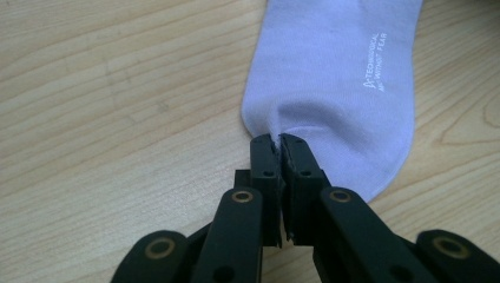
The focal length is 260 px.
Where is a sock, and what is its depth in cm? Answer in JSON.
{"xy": [328, 92], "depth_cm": 10.5}
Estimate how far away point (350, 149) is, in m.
0.10
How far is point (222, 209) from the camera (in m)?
0.07
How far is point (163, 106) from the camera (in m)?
0.12
